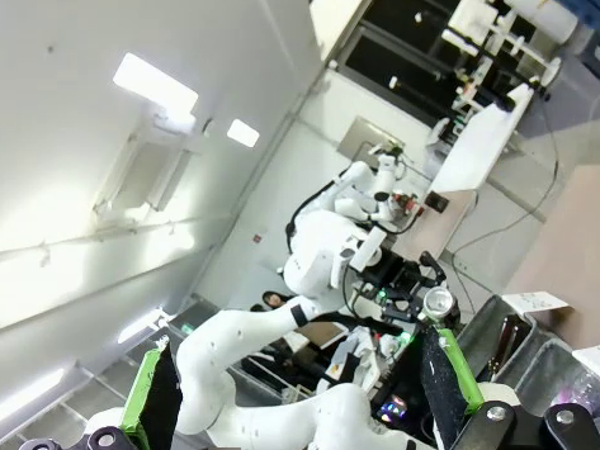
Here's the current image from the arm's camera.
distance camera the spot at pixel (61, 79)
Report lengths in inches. 73.5in
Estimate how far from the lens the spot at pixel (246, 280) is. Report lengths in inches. 236.3in
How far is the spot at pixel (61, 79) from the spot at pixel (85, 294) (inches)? 72.8in
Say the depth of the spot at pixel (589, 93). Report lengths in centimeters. 303.1cm
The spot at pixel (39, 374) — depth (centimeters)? 301.2cm
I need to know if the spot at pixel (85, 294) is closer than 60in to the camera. no
